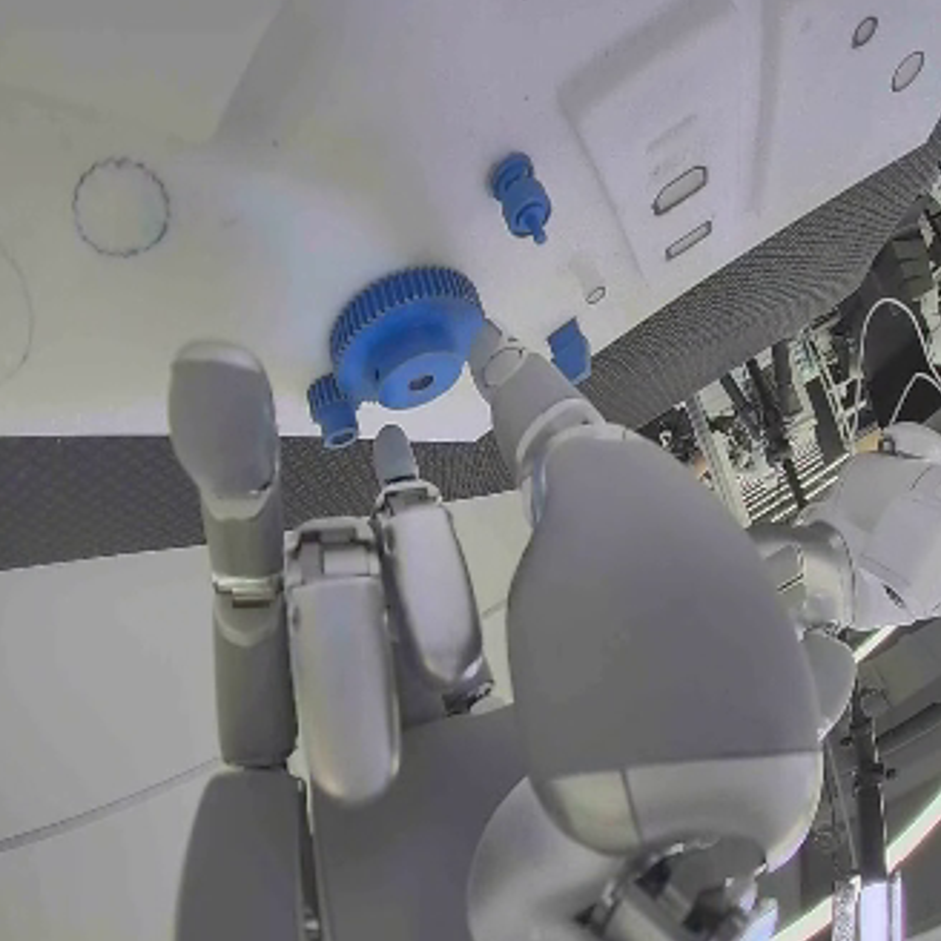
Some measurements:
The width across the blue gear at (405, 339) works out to 2.2 inches.
